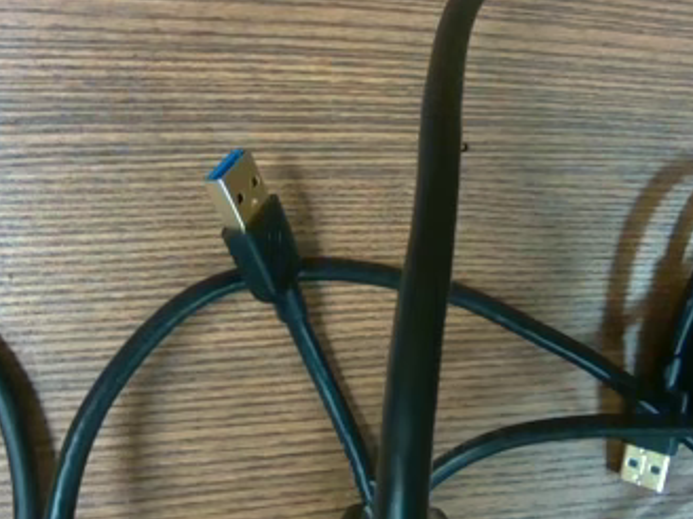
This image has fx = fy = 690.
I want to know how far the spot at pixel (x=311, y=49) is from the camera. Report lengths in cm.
The depth is 17.0 cm.

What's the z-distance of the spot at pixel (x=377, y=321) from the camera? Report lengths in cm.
Close to 17.5 cm.

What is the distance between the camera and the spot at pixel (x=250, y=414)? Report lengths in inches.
Close to 6.7 in.

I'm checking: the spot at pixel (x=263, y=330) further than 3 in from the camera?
Yes.

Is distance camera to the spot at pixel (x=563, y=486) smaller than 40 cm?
Yes.

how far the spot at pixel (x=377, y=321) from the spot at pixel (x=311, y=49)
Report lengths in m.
About 0.069 m, straight-line.

